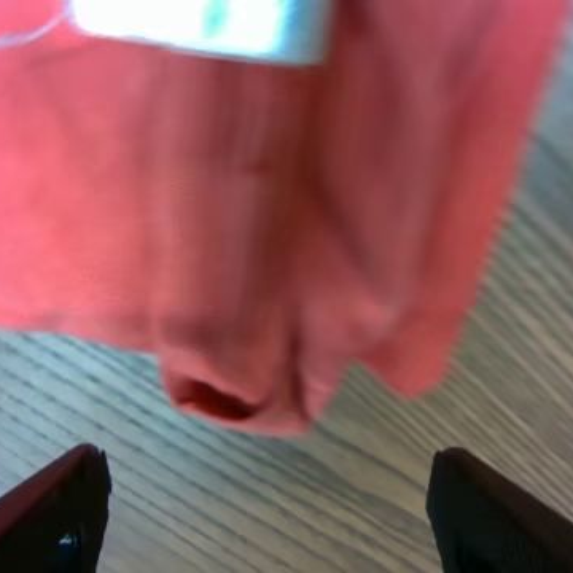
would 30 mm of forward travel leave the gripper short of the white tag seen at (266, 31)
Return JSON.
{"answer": true}
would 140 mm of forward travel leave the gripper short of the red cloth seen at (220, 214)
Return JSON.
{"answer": false}
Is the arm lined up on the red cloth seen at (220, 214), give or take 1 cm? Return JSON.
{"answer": false}
